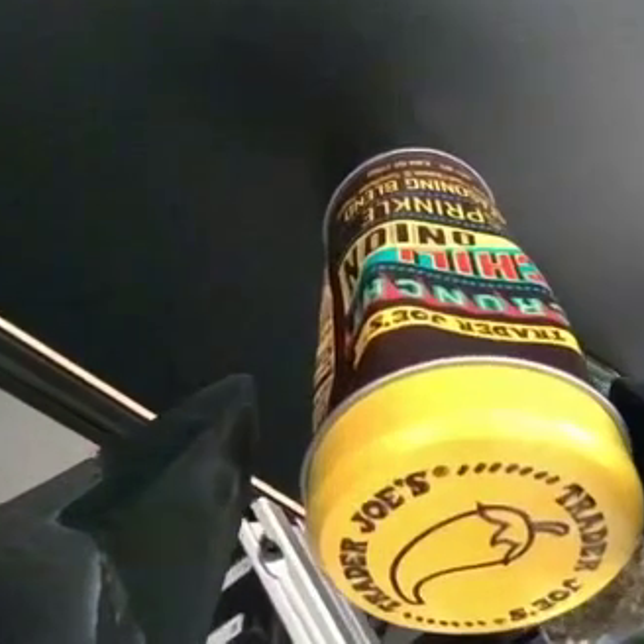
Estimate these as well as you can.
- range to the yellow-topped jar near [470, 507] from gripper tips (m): 0.029
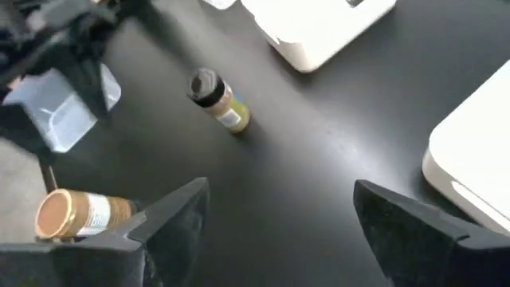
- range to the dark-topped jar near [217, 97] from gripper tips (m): 0.221
